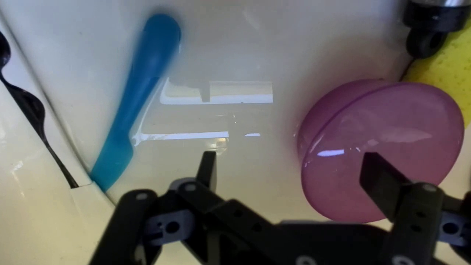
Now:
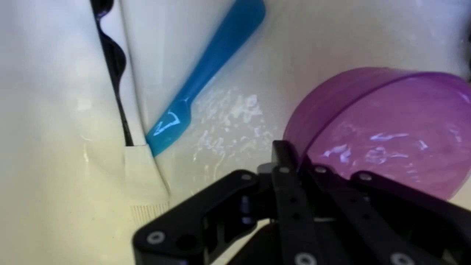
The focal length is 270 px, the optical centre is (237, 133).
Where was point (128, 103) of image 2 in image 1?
[59, 147]
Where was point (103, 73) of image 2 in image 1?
[23, 123]
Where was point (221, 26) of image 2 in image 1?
[135, 53]
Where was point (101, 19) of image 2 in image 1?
[2, 70]
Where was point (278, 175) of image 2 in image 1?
on the gripper
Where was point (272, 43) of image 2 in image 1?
[196, 60]
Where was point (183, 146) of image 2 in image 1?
[132, 176]
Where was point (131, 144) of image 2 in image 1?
[76, 185]
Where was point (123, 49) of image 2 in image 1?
[36, 96]
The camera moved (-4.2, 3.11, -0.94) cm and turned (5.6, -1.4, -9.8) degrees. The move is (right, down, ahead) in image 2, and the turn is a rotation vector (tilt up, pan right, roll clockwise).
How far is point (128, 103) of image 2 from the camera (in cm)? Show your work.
In image 1: (59, 147)
Lens distortion: small
Without the rotation = (59, 147) rotated by (-5.6, 1.4, 9.8) degrees = (66, 143)
Shift in x = 66 - 128 = -62 px
Pixels from centre = 66 - 237 = -171 px
Depth = (focal length · move right - pixels from centre · move ahead) / shift = (270 · (-4.2) - (-171) · (-0.94)) / (-62) = (-1134 - 160.74) / (-62) = -1294.74 / (-62) = 20.9 cm
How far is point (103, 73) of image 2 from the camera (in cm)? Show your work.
In image 1: (23, 123)
Lens distortion: small
Without the rotation = (23, 123) rotated by (-5.6, 1.4, 9.8) degrees = (37, 114)
Shift in x = 37 - 103 = -66 px
Pixels from centre = 37 - 237 = -200 px
Depth = (focal length · move right - pixels from centre · move ahead) / shift = (270 · (-4.2) - (-200) · (-0.94)) / (-66) = (-1134 - 188) / (-66) = -1322 / (-66) = 20.0 cm
